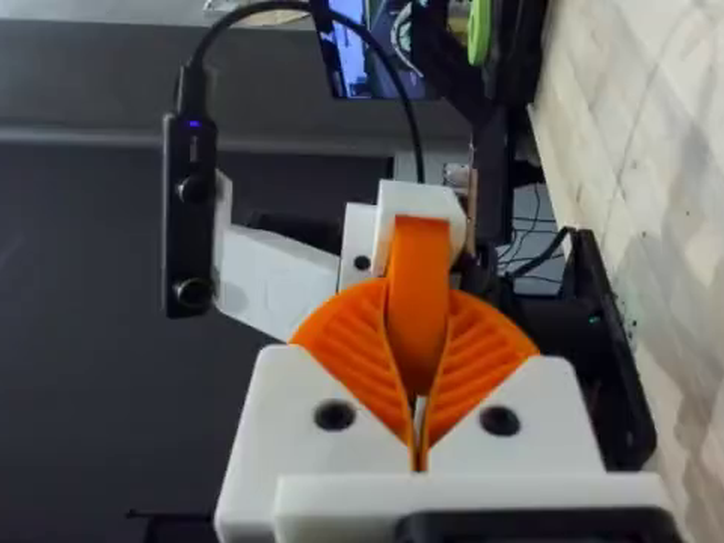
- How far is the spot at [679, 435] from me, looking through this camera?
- Close to 305mm.
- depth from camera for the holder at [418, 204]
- The camera is 244mm from the holder at [418, 204].
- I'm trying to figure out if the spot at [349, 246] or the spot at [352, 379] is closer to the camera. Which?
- The spot at [352, 379].
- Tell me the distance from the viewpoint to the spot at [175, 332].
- It's 2484mm away.
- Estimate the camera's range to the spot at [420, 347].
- It's 142mm away.
